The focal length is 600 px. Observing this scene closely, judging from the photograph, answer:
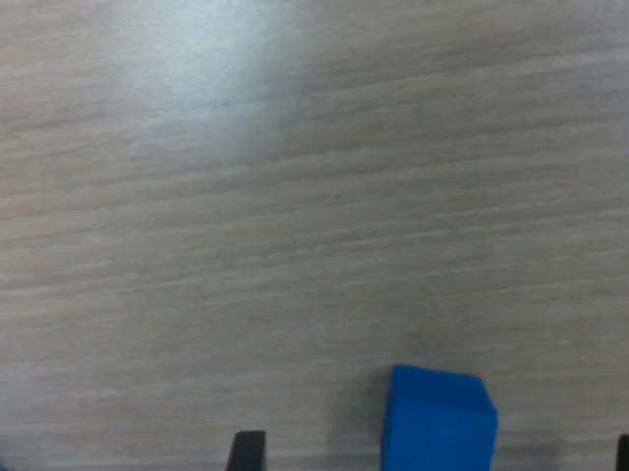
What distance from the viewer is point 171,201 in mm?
174

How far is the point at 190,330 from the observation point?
17.8 cm

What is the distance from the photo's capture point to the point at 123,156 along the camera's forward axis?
174 mm

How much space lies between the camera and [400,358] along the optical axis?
17.2cm

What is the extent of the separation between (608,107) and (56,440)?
0.185 m

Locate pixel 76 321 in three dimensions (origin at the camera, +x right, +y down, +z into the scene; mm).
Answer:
(-71, 25, 181)

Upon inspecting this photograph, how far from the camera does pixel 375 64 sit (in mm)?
163

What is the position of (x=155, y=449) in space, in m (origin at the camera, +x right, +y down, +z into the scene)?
(-0.048, 0.064, 0.183)

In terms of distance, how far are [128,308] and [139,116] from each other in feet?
0.185

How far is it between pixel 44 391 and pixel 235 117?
0.102 metres

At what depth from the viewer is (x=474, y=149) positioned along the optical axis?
16.3 centimetres

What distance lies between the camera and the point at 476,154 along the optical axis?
164 mm

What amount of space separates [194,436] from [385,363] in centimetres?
6.2

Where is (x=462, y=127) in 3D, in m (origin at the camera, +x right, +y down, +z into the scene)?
(0.040, -0.030, 0.163)

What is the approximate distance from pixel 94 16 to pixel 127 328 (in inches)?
3.53

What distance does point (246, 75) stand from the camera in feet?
0.549

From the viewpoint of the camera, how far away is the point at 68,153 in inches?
6.89

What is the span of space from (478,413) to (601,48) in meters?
0.099
